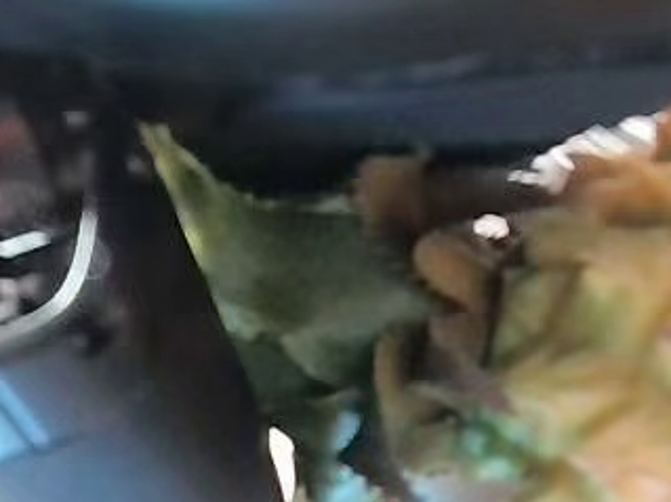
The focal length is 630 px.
What's the depth to pixel (x=608, y=414)? [millimetres] Return JSON. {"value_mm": 85}
Straight-line distance, pixel (x=226, y=500) to pixel (x=608, y=414)? [millimetres] Return JSON. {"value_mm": 51}
Tell me which of pixel (x=226, y=500) and pixel (x=59, y=9) sits nearer to the lens. Return JSON. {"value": "pixel (x=59, y=9)"}
How far into the scene is pixel (x=43, y=465), counting from the camera? [millimetres] Return JSON. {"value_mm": 59}
Where along the depth axis is pixel (x=493, y=150), counting from the camera? [millimetres] Return JSON. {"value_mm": 72}
Measure pixel (x=59, y=9) to pixel (x=493, y=150), straight line. [millimetres] Return JSON. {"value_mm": 44}
Distance of pixel (x=356, y=166) from the lens? [millimetres] Return JSON. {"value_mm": 78}
